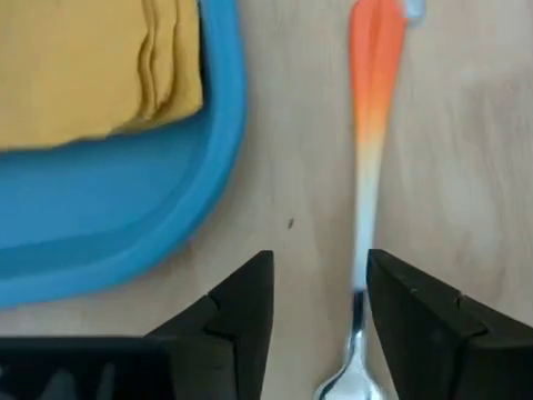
Looking down the gripper's axis, the fingertips are behind the orange-handled utensil at (374, 67) by 0.052 m.
In the wrist camera frame, the gripper points at the orange-handled utensil at (374, 67) by going up.
The TCP must translate sideways to align with the orange-handled utensil at (374, 67), by 0.024 m to the right.
